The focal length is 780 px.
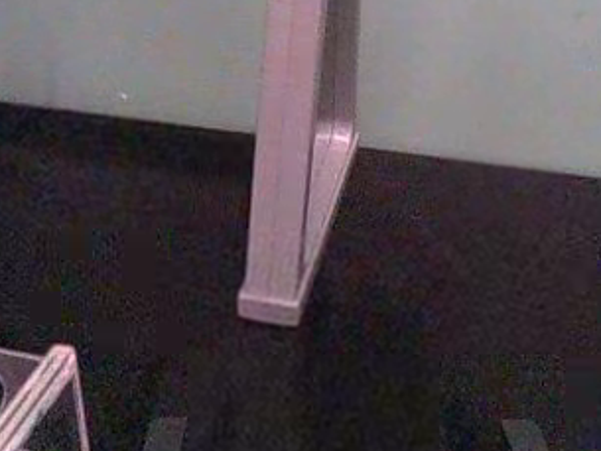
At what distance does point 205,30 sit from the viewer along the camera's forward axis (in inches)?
17.67

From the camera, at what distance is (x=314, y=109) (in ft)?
0.932

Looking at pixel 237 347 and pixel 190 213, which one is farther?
pixel 190 213

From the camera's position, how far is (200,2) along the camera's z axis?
17.37 inches

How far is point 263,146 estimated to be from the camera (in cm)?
28.9

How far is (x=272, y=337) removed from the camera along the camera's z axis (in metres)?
0.307

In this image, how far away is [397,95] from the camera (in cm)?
44.2

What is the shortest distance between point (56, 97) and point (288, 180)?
0.839ft

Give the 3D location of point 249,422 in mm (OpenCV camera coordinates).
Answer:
(-18, 68, 270)

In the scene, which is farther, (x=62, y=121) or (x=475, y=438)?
(x=62, y=121)

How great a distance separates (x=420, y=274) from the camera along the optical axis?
348mm

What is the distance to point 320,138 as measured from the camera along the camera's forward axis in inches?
16.42

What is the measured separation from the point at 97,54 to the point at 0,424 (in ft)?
1.132

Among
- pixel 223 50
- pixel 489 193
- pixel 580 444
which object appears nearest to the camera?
pixel 580 444

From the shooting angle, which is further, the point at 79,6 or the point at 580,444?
the point at 79,6

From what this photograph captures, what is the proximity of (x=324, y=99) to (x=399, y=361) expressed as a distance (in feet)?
0.568

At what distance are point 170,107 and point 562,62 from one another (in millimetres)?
231

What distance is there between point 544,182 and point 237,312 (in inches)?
7.98

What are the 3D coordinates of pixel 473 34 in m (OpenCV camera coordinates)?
(0.094, -0.104, 0.417)

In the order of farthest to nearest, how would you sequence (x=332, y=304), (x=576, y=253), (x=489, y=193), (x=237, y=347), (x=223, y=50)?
(x=223, y=50)
(x=489, y=193)
(x=576, y=253)
(x=332, y=304)
(x=237, y=347)

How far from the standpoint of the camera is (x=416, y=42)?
0.425 meters

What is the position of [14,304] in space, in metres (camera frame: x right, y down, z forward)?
(-0.116, 0.032, 0.318)

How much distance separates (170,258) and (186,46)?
0.161 m
